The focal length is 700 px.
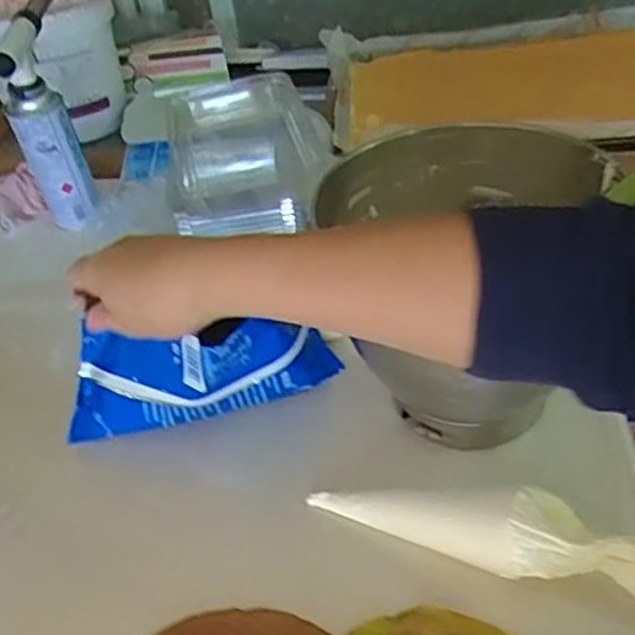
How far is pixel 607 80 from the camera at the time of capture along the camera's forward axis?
3.497 ft

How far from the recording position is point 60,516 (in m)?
0.588

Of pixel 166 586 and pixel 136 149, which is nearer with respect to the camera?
pixel 166 586

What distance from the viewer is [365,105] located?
4.343 feet

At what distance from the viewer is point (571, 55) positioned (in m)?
1.145

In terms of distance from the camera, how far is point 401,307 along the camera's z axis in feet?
1.163

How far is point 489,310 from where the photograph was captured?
0.327m

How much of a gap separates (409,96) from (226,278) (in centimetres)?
100.8

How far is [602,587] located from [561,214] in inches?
12.60

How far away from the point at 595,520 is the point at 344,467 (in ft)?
0.750

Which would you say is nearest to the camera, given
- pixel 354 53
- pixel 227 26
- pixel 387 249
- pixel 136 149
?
pixel 387 249

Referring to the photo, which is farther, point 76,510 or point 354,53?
point 354,53

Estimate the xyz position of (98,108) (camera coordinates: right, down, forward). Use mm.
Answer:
(-328, -317, 1116)

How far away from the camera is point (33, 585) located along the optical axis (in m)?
0.570

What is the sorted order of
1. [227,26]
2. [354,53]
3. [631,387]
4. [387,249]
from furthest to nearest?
[227,26], [354,53], [387,249], [631,387]

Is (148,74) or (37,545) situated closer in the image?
(37,545)

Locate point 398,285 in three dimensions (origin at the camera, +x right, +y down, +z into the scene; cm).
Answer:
(4.1, -1.6, 34.8)

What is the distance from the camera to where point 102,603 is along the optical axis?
0.573m

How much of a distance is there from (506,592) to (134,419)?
35.6 centimetres

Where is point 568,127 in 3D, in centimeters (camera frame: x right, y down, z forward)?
(33.2, -25.2, 90.3)

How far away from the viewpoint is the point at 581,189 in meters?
0.610

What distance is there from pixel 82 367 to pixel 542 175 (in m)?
0.452

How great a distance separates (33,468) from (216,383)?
18.3 cm
